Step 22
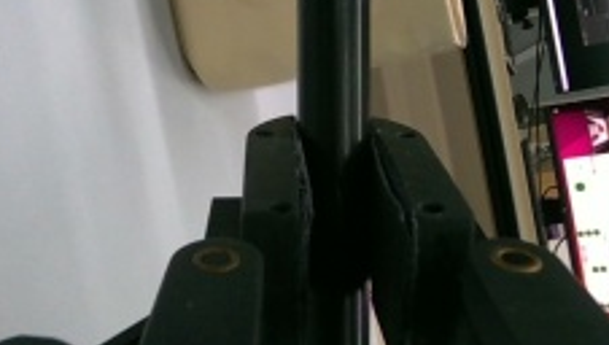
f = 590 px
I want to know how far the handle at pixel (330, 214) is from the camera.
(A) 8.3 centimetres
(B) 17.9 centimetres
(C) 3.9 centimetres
(A)
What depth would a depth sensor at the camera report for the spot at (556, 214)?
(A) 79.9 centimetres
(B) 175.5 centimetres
(B)
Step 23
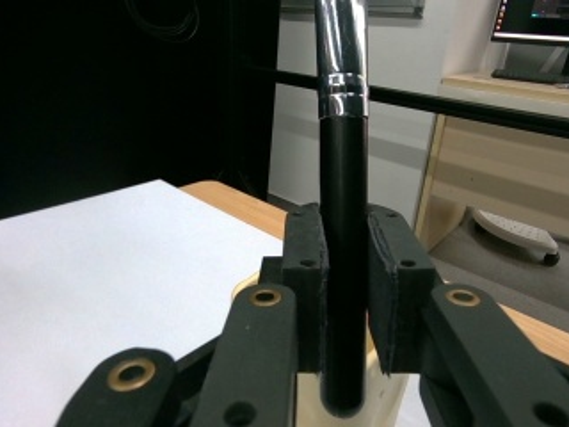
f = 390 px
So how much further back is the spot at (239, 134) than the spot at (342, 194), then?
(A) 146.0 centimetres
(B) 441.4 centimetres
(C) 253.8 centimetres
(A)
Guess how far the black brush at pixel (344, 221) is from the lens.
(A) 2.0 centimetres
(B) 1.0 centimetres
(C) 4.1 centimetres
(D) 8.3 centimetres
(D)
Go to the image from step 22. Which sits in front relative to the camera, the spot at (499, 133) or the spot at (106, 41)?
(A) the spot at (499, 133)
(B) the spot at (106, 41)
(B)
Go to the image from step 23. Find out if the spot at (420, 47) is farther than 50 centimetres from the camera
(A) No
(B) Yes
(B)
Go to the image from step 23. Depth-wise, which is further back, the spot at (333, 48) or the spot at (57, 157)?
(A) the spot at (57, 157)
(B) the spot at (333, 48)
(A)
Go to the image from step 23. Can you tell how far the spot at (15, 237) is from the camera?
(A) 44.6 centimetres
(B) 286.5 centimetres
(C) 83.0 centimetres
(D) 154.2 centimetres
(A)
